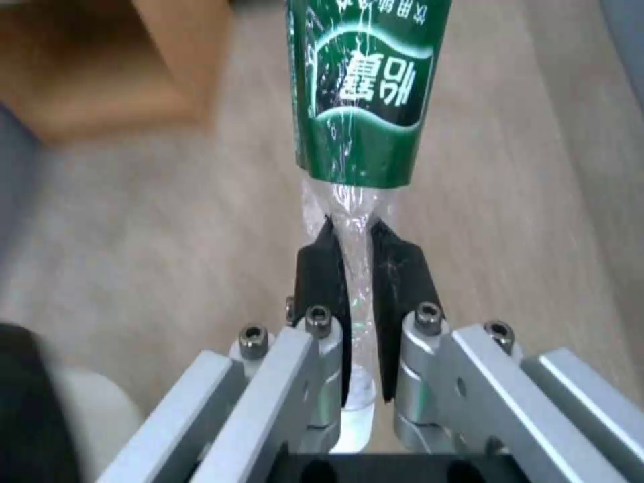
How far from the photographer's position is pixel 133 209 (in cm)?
76.0

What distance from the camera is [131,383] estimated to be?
0.577 meters

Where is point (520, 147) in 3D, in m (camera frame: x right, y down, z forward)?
(0.383, -0.138, 0.635)

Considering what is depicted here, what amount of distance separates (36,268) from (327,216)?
2.769 feet

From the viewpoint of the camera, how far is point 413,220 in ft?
2.002

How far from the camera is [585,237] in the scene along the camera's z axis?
1.774 ft

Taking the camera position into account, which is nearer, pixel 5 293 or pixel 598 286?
pixel 598 286

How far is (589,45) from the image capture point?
27.91 inches

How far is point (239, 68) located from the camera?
0.869 m

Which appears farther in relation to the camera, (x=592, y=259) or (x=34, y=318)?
(x=34, y=318)

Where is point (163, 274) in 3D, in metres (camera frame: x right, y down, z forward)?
(-0.325, 0.049, 0.666)

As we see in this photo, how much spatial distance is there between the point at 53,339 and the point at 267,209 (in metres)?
0.467

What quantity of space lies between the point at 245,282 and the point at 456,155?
0.455 m

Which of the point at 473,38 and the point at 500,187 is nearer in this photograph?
the point at 500,187

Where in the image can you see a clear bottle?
[362, 100]

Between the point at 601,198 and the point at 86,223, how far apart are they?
3.478 ft

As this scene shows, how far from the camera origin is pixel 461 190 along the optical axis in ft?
2.033

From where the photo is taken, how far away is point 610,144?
1.977 ft
